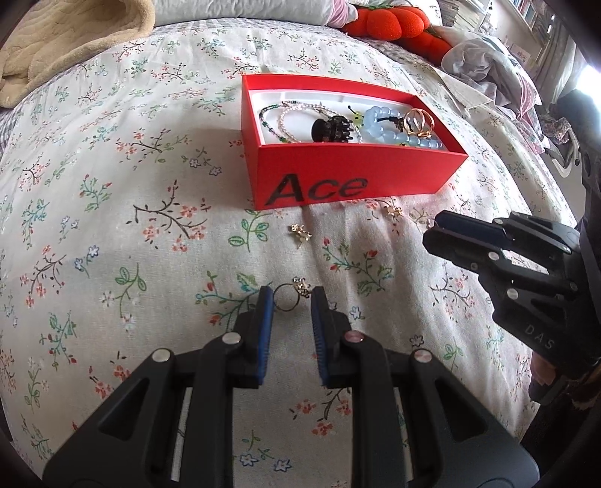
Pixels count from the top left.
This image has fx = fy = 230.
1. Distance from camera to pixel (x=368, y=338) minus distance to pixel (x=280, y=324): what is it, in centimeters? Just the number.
-4.7
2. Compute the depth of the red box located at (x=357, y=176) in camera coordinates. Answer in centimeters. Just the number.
14.4
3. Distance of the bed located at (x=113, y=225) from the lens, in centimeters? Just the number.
12.1
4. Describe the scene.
A gripper with two dark jaws reaches toward a small ring-shaped piece of jewelry on a fabric-covered surface. Beyond it is an open container of bracelets and hair accessories, with a few small gold-colored pieces lying nearby. Another black gripper comes in from the right, and soft items are piled in the background.
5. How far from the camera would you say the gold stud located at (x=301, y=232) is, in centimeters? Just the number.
15.2
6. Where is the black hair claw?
It is in the open box, next to some bracelets.
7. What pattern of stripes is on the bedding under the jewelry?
The bedding isn't striped; it has a print of small flowers and branches.
